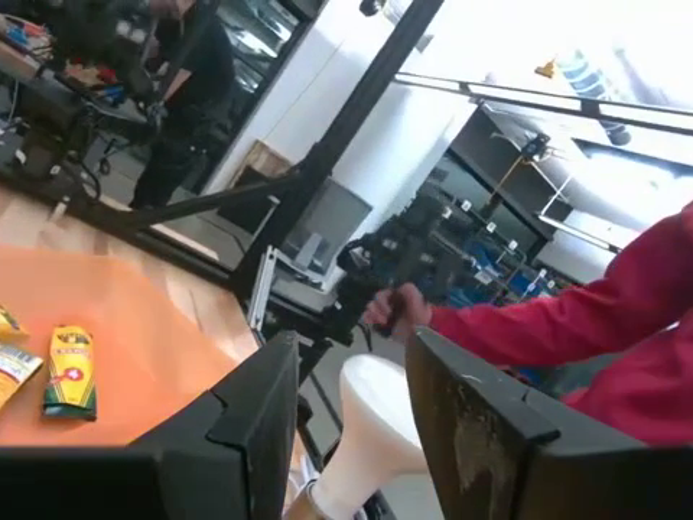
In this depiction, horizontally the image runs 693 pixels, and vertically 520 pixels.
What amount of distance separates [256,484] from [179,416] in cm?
1.4

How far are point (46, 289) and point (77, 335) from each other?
0.158 ft

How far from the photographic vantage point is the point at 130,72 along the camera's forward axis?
52.6 cm

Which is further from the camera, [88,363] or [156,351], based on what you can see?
[156,351]

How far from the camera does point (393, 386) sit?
0.940 ft

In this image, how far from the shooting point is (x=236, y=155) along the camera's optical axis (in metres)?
3.70

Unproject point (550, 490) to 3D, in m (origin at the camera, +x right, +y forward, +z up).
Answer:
(0.023, 0.055, -0.027)

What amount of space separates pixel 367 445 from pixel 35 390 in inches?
9.98

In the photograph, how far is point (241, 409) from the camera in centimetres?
6.5

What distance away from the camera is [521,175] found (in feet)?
16.43

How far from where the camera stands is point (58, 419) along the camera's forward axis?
32.4 cm

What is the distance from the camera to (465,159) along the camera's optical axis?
4.88 meters

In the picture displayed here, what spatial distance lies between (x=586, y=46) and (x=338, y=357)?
11.938 feet

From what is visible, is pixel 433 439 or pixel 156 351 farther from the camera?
pixel 156 351

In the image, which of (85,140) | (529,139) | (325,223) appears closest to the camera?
(85,140)

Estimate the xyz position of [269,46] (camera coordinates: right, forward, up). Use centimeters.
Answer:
(-62.5, 373.4, 171.4)

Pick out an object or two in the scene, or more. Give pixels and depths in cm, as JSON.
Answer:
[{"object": "orange tray", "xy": [146, 312], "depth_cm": 45.2}]

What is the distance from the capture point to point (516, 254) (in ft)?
16.55
